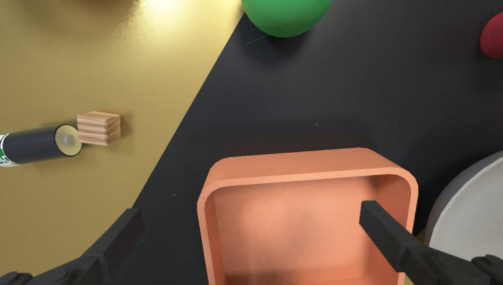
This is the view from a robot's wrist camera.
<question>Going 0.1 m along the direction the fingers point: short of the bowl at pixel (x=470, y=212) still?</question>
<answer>nope</answer>
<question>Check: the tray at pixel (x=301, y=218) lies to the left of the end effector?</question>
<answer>nope</answer>
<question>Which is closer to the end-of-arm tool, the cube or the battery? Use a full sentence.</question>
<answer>The fingertips lie closer to one of the cube and the battery: the cube.</answer>
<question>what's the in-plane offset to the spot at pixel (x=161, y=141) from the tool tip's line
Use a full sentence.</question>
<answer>Lining the jaws up with the spot at pixel (x=161, y=141) requires a translation of 0.075 m left and 0.014 m up.</answer>
